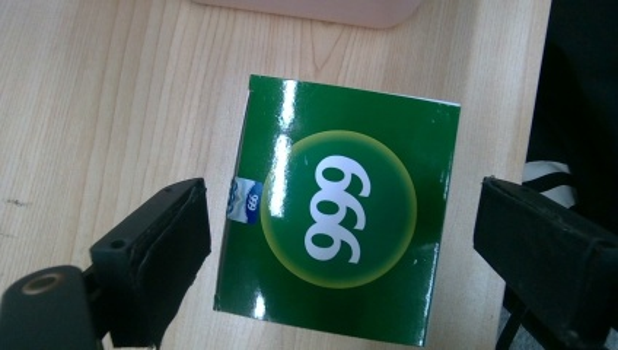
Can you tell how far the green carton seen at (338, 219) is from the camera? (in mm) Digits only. 111
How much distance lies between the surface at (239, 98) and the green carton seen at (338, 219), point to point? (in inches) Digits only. 5
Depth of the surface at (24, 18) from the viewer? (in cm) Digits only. 20
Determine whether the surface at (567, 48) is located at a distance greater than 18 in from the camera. No.
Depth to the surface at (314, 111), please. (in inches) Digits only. 4
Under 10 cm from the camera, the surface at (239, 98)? No.
